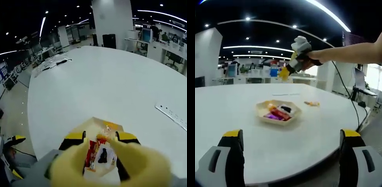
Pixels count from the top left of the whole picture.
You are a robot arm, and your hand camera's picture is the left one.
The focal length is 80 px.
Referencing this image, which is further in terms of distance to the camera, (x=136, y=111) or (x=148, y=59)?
(x=148, y=59)

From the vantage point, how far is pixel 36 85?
2.138 ft

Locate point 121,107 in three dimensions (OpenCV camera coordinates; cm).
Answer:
(11.9, 6.0, 33.6)

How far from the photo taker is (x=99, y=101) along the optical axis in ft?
1.262

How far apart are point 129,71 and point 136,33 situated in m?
2.128

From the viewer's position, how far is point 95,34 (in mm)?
2704

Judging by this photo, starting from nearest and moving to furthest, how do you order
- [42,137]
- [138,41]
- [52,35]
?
[42,137] < [138,41] < [52,35]

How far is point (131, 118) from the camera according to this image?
0.289m

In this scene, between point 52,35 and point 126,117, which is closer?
point 126,117

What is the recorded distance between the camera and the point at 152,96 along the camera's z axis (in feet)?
1.101

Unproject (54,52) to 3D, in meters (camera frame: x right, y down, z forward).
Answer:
(-2.493, -2.538, 4.301)

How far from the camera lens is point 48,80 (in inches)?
25.46

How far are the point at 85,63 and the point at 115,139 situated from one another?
750 mm

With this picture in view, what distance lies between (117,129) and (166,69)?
693 mm

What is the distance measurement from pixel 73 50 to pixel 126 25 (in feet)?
6.882

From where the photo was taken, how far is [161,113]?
26.2cm

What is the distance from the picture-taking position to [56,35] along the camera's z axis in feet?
14.862
